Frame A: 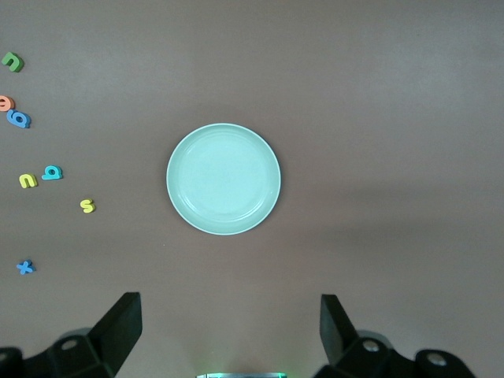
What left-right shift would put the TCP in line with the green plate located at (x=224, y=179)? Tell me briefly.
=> It comes to 0.039 m to the left.
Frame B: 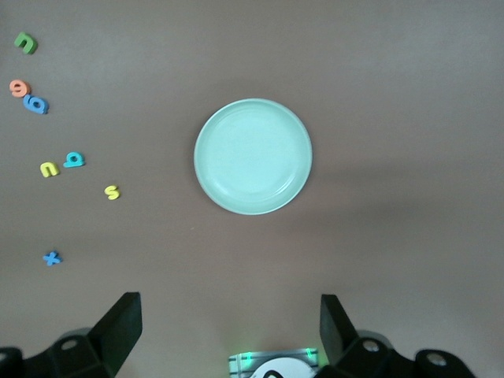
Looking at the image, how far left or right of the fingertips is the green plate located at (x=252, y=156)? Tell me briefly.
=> 0.012 m to the right.
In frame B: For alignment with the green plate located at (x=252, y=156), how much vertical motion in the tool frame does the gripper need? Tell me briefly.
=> 0.075 m up relative to the gripper axis.
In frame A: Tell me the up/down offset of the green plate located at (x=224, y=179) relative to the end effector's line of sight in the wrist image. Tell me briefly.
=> Nudge it 0.035 m up.
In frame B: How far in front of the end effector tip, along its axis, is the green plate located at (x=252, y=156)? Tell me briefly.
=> Looks like 0.383 m.
